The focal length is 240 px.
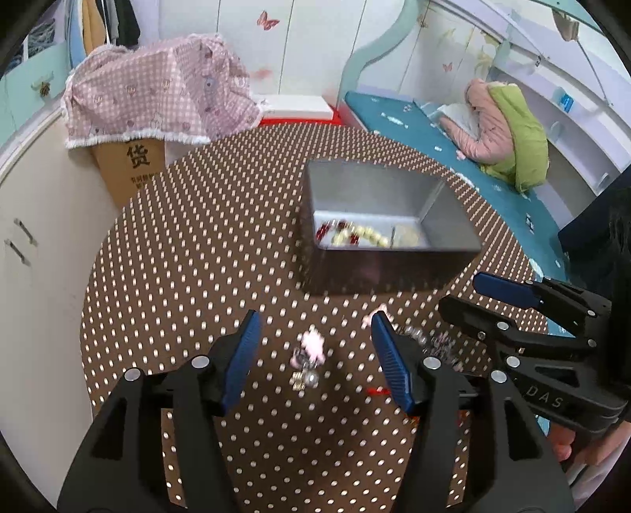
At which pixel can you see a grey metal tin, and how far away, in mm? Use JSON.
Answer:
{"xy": [378, 272], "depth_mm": 174}

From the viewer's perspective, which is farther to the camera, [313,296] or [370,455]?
[313,296]

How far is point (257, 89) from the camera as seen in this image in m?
1.202

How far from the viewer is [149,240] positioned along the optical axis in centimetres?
20.2

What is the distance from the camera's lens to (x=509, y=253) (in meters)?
0.269

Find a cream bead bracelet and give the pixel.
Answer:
[366,236]

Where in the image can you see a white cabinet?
[36, 276]

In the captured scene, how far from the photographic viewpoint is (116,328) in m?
0.147

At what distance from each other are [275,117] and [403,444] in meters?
1.326

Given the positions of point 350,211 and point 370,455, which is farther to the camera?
point 350,211

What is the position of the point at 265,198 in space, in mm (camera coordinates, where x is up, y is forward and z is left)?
(60, 255, 55)

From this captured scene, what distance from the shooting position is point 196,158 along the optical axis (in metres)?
0.283

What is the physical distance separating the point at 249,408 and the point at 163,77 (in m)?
0.850

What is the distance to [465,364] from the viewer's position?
174mm

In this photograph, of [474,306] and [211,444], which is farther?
[474,306]

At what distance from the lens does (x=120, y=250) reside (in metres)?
0.192

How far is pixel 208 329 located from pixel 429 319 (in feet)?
0.623

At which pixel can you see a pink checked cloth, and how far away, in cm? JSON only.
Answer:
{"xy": [157, 99], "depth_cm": 53.4}

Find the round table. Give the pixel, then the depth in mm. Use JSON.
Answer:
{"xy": [197, 257], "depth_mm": 202}

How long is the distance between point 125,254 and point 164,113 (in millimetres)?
662

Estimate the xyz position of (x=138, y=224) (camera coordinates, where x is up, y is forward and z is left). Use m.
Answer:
(0.032, 0.210, 0.193)

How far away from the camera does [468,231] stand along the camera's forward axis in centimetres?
18.5
